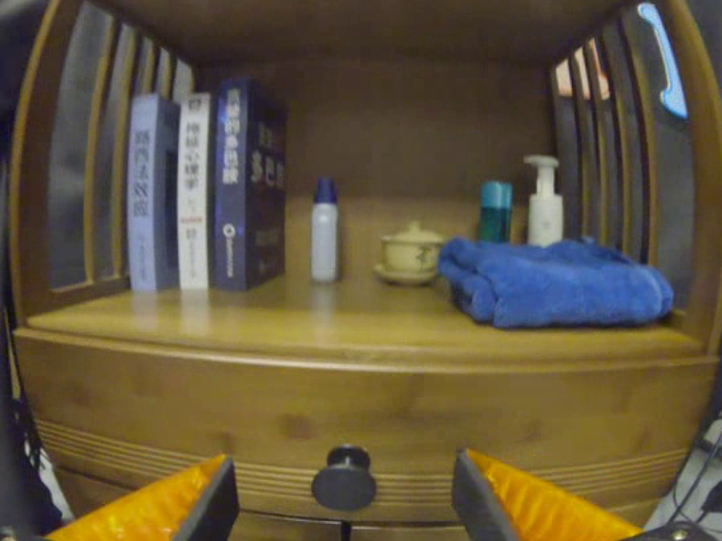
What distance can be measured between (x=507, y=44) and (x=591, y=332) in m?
0.448

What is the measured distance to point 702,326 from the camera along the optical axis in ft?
0.807

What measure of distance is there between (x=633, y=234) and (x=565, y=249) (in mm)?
82

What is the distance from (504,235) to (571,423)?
31.7cm

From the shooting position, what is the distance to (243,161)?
43.5cm

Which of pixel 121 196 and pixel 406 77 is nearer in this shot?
pixel 121 196

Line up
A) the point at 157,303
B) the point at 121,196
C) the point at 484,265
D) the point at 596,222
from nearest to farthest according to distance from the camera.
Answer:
the point at 484,265 → the point at 157,303 → the point at 121,196 → the point at 596,222

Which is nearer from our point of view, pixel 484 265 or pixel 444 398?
pixel 444 398

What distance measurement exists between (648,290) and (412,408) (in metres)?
0.213

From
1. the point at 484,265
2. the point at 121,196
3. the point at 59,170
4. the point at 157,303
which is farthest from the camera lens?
the point at 59,170

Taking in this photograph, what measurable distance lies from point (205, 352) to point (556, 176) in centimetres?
49.5

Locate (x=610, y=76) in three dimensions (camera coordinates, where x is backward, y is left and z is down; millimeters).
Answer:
(-375, -275, -250)

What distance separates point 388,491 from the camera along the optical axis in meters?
0.245

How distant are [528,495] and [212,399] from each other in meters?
0.200

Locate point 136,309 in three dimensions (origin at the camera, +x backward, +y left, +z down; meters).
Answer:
(-0.344, 0.197, 0.036)

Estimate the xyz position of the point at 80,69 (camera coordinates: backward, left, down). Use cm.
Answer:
(-53.9, 46.0, -39.8)

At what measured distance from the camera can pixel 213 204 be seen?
0.454 meters

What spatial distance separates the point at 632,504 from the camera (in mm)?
244

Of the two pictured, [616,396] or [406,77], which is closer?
[616,396]

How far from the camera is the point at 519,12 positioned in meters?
0.387

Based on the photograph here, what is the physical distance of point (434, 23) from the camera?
443 mm

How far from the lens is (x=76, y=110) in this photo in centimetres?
54.6

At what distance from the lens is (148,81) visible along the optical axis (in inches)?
16.96
